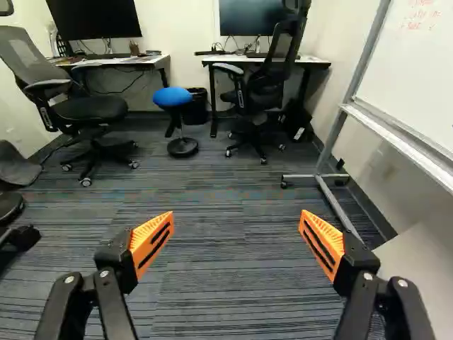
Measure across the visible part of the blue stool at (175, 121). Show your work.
Real span: about 61.3 cm
Edges: (171, 87), (180, 157)
Span in the image = sqrt((180 - 171)^2 + (157 - 87)^2) = 71 px
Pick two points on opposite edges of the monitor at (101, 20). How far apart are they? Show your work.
Real span: about 81.1 cm
Edges: (54, 20), (137, 20)
Span in the image = 137 - 54 = 83 px
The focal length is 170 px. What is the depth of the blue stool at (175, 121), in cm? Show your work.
Depth = focal length * real span / span in the image = 170 * 61.3 / 71 = 146.8 cm
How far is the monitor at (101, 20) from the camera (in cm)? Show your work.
Depth = focal length * real span / span in the image = 170 * 81.1 / 83 = 166.1 cm
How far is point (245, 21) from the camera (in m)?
1.647
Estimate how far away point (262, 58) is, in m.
1.674
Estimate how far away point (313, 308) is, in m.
0.801
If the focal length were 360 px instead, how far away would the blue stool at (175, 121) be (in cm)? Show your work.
Depth = focal length * real span / span in the image = 360 * 61.3 / 71 = 310.8 cm
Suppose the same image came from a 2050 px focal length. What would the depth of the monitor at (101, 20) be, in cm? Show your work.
Depth = focal length * real span / span in the image = 2050 * 81.1 / 83 = 2003.1 cm
